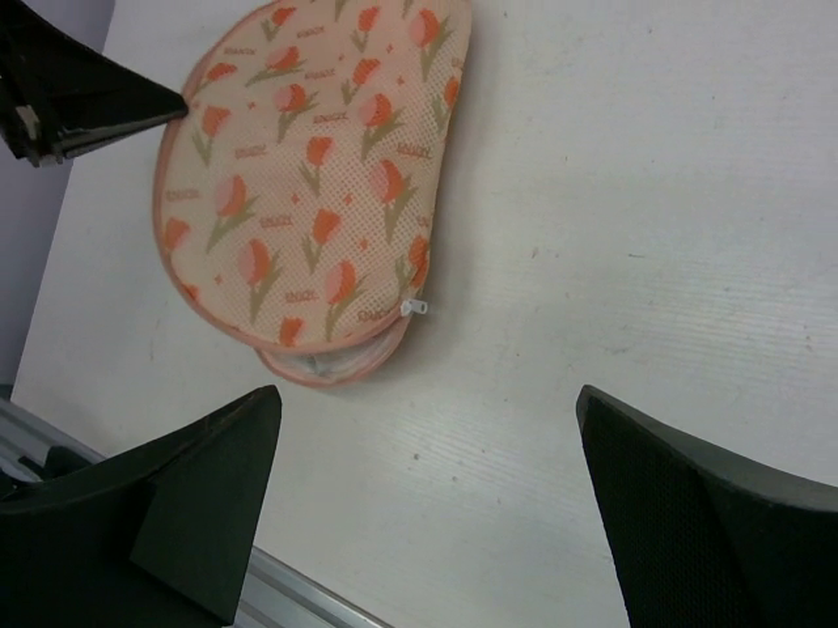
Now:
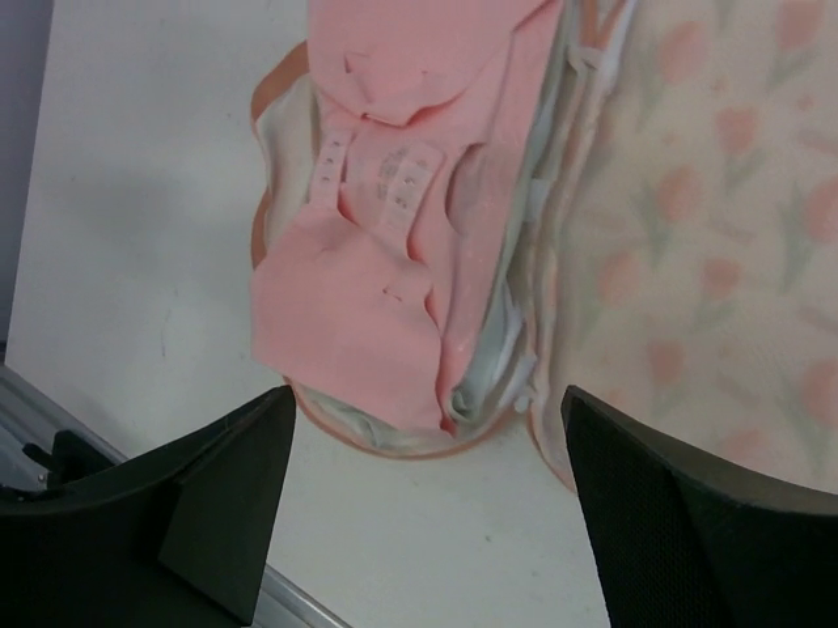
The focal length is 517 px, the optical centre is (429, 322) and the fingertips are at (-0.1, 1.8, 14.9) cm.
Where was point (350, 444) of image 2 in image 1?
[302, 386]
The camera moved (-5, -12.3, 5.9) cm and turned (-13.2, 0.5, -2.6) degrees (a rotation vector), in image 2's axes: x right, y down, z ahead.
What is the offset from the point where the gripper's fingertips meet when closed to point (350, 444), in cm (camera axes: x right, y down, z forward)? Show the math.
In image 1: (302, 386)
Lens distortion: small
With the camera's turn undone = (302, 386) rotated by (13.2, -0.5, 2.6) degrees = (297, 260)
Parallax in y = 260 − 444 = -184 px
Pixels from centre = 260 − 322 = -62 px
Depth = (focal length × move down − pixels from centre × move ahead) ÷ parallax = (517 × (-12.3) − (-62) × 5.9) ÷ (-184) = (-6359.1 − (-365.8)) ÷ (-184) = -5993.3 ÷ (-184) = 32.6 cm
Right of the camera = (x − centre x) × depth ÷ focal length = (350 − 429) × 32.6 ÷ 517 = -5.0 cm
Down from the camera = (y − centre y) × depth ÷ focal length = (444 − 322) × 32.6 ÷ 517 = 7.7 cm
Offset = (right, down, depth) − fingertips = (-5.0, 7.7, 32.6) − (-0.1, 1.8, 14.9) = (-4.9, 5.9, 17.7) cm
Is that point where the fingertips would close? no
